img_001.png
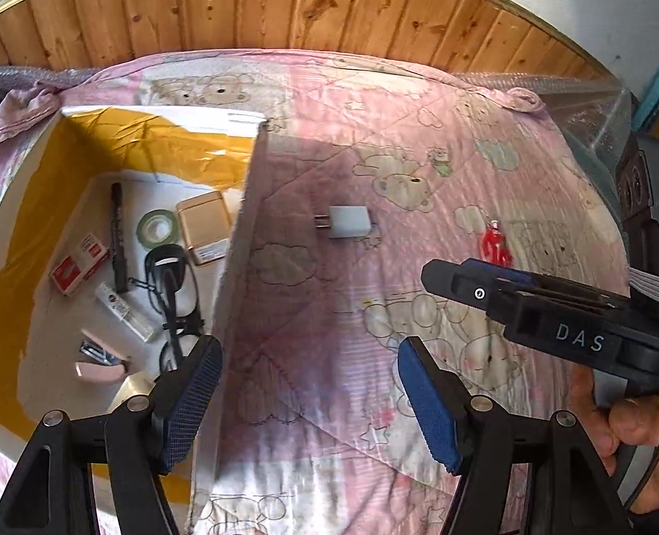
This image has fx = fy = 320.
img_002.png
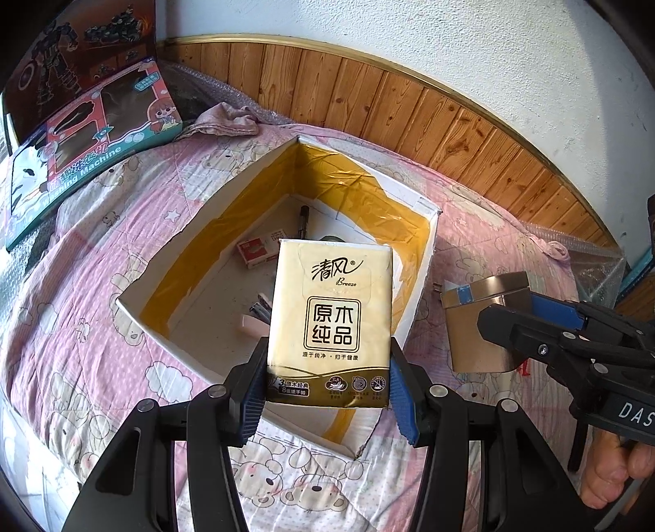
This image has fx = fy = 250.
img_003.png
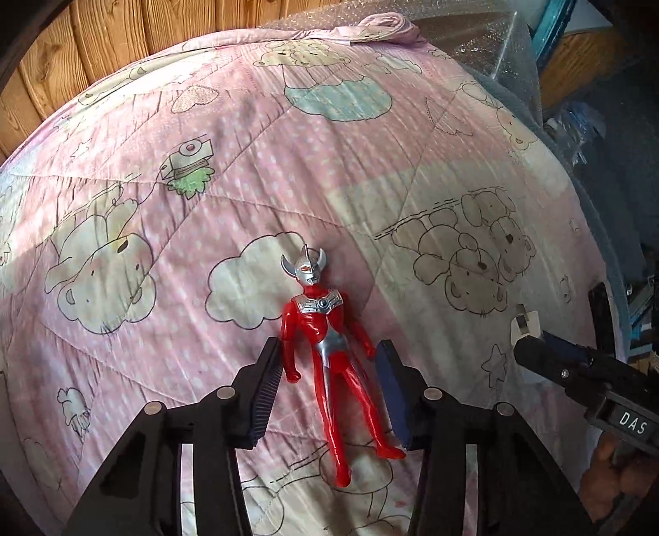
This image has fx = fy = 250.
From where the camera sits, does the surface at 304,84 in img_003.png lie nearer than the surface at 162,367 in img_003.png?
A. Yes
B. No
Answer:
B
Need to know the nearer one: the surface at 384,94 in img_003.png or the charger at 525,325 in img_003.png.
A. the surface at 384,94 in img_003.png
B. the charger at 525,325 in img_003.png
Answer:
B
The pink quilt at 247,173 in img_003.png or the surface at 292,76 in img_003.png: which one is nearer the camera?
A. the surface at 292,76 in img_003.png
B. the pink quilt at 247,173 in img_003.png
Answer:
B
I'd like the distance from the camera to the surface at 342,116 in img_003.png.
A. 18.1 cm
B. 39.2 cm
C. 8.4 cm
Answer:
A
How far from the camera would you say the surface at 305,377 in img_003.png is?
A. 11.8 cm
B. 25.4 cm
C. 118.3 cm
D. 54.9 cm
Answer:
A
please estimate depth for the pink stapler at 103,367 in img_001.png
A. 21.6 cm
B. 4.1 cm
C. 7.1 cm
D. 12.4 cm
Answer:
A
